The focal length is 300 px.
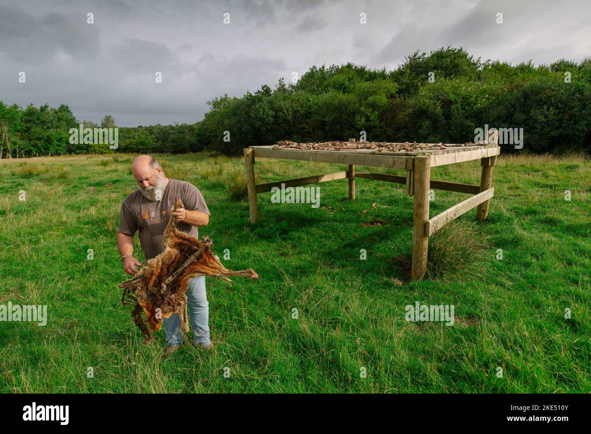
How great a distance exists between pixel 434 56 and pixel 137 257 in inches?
1336

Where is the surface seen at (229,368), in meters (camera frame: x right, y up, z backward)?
(-0.55, -1.27, -2.54)

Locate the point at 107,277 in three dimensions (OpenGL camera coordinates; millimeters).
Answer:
(-2661, -861, -4320)

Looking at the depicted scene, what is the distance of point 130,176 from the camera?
13.3m

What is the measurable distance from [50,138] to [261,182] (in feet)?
169

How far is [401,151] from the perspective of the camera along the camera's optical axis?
4.14m

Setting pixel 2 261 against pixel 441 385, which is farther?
pixel 2 261

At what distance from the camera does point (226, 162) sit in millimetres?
19094

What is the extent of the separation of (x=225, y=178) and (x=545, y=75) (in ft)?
75.5

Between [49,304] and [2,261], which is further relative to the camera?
[2,261]

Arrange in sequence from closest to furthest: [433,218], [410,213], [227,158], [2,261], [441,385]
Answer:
1. [441,385]
2. [433,218]
3. [2,261]
4. [410,213]
5. [227,158]

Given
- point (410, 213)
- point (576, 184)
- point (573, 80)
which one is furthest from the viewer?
point (573, 80)

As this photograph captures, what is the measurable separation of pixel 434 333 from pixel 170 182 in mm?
2828

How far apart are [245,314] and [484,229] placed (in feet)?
15.8

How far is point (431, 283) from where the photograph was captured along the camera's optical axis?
3895mm

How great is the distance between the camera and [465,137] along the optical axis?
17.3 m

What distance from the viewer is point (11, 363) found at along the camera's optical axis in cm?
262

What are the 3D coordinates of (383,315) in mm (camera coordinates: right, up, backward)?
(927, -1032, -3193)

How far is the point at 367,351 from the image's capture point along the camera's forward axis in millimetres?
2684

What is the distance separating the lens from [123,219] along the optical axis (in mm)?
2641

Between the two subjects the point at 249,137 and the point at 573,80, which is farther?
the point at 249,137

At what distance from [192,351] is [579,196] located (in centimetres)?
891

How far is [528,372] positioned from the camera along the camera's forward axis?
2330 millimetres
